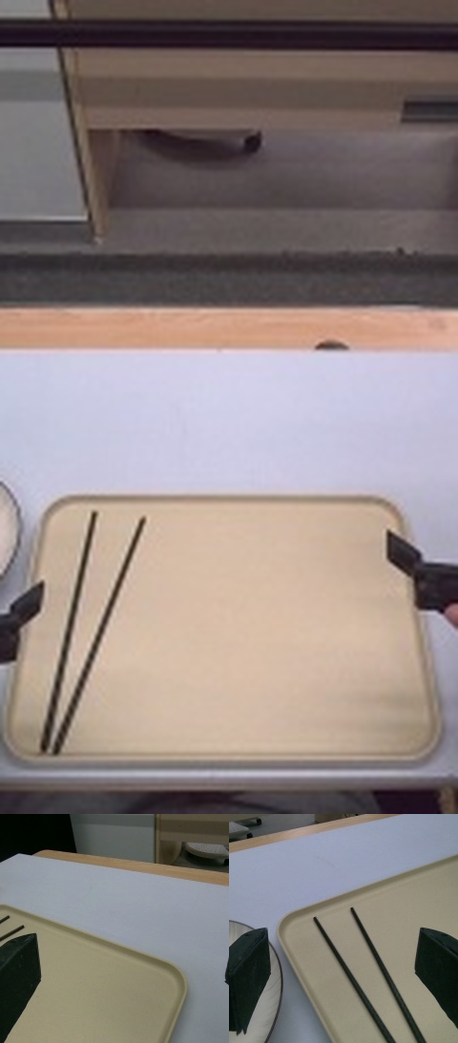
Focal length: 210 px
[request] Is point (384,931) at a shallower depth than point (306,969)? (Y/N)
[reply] N
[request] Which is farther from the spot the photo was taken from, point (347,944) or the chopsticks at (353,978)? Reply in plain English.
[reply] Point (347,944) is farther.
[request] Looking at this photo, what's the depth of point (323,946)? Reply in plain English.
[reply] Looks like 9.3 in.
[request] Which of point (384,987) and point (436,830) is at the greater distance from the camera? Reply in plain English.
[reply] Point (436,830) is more distant.
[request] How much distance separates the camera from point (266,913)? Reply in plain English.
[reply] The depth is 10.6 in.
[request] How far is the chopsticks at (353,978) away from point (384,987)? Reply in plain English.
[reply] Just about 1.2 in.
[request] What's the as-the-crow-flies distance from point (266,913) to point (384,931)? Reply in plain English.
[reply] Estimated: 6.1 in.
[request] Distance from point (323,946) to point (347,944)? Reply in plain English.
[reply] ~1.1 in
